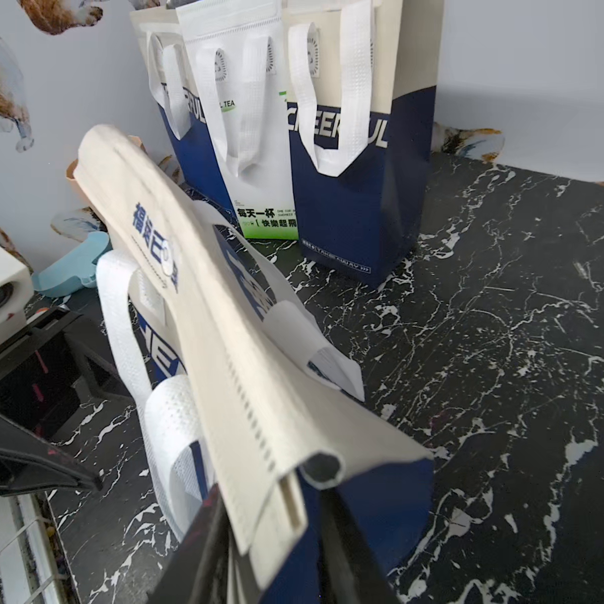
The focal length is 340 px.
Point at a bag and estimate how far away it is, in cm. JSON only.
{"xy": [361, 47], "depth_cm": 25.7}
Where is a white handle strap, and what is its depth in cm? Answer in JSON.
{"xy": [250, 86], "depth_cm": 35.8}
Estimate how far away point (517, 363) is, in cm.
31.5
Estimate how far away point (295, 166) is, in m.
0.377
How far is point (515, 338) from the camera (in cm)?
33.1
